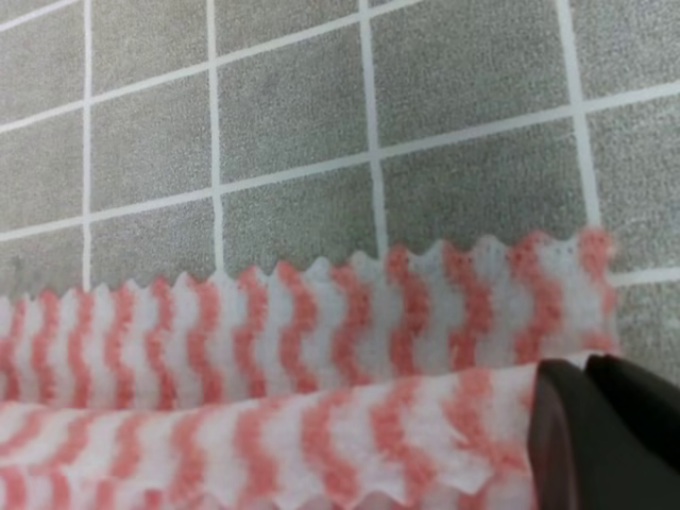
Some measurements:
(1) Looking at this photo, what's the depth of the spot at (177, 355)?
Solution: 0.178 m
(2) which is nearer, the spot at (576, 97) or the spot at (106, 232)
Solution: the spot at (576, 97)
(3) How far away from the viewer does the spot at (185, 400) sit?
Solution: 0.175 m
(4) How far off is the spot at (642, 119) from whoever took this picture?
Solution: 0.137 m
(5) Is the spot at (320, 245) more than 0.3 m from where the picture was taken? Write 1 for yes and 0 for no.
Solution: 0
